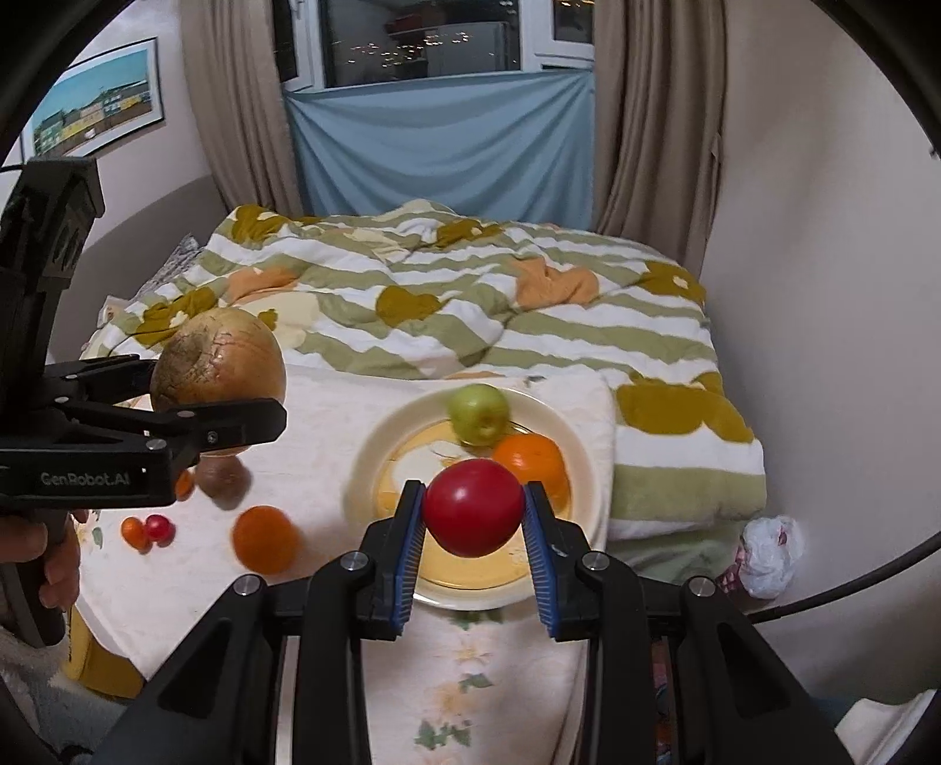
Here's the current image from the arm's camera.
* **the green apple breadth:** 50 mm
* **the blue cloth at (x=494, y=147)/the green apple farther from lens:** The blue cloth
* **direct distance the blue cloth at (x=494, y=147)–the striped blanket at (x=351, y=285):** 868 mm
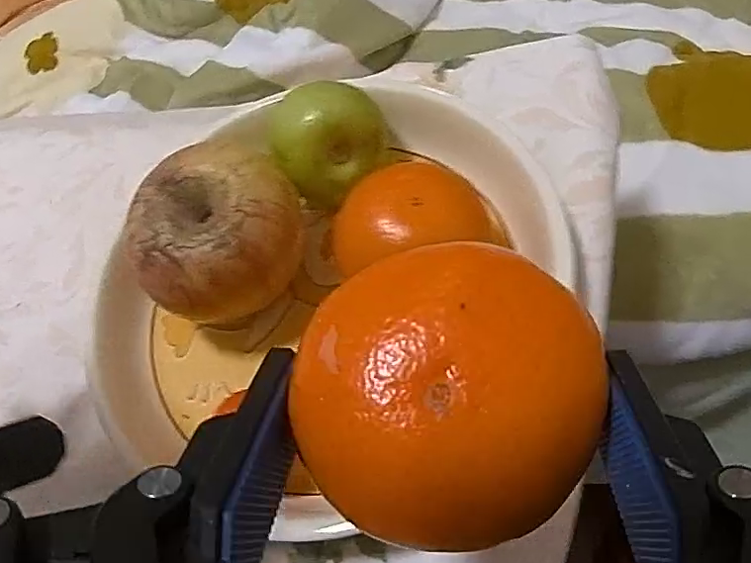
* **the large orange at (x=451, y=376) breadth:** 54 mm
* **the large orange at (x=451, y=376)/the green fruit at (x=325, y=131) farther from lens:** The green fruit
* **direct distance the green fruit at (x=325, y=131)–the large orange at (x=451, y=376):** 168 mm
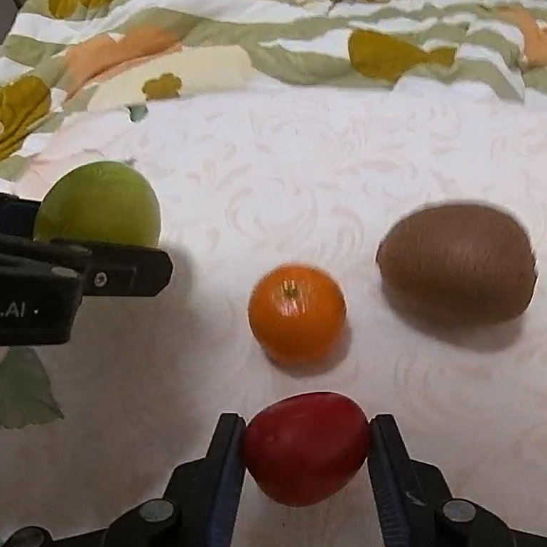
* **the red tomato-like fruit at (x=304, y=444) breadth:** 34 mm
* **the red tomato-like fruit at (x=304, y=444)/the orange at (x=296, y=310) farther from lens:** The orange
* **direct distance the orange at (x=296, y=310)–the red tomato-like fruit at (x=304, y=444):** 58 mm
